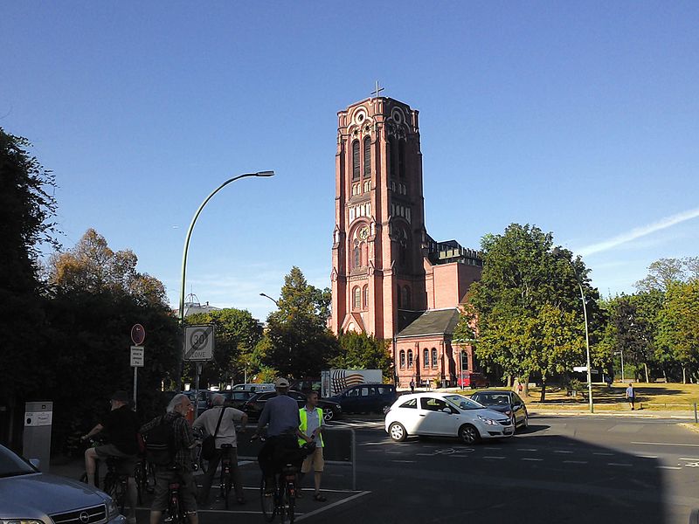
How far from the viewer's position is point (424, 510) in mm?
9484

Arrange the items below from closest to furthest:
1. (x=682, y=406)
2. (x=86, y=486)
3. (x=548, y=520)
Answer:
1. (x=86, y=486)
2. (x=548, y=520)
3. (x=682, y=406)

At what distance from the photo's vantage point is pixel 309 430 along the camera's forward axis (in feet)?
36.1

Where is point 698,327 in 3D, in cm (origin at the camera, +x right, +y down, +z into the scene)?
(2880, 544, 5191)

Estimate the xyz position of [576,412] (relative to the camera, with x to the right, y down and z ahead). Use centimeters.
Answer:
(1307, 869, 3628)

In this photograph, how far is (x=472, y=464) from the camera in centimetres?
1485

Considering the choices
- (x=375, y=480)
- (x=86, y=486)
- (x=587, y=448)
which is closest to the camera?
(x=86, y=486)

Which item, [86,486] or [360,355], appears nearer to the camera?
[86,486]

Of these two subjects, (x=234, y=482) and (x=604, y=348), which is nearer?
(x=234, y=482)

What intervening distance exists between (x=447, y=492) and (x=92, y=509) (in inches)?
259

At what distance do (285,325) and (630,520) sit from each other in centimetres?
4784

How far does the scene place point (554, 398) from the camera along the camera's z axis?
51906 millimetres

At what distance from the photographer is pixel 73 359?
53.6 feet

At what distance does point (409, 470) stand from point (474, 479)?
1972 millimetres

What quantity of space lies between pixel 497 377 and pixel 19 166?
217 ft

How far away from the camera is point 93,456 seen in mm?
9156

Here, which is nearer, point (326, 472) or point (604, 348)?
point (326, 472)

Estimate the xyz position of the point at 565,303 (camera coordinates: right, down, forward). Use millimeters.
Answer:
(19419, 3727, 56500)

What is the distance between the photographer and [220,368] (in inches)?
2516

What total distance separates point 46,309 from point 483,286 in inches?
1930

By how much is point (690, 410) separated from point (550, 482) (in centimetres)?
2912

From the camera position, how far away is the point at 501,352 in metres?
48.7

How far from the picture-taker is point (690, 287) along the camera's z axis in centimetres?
5684
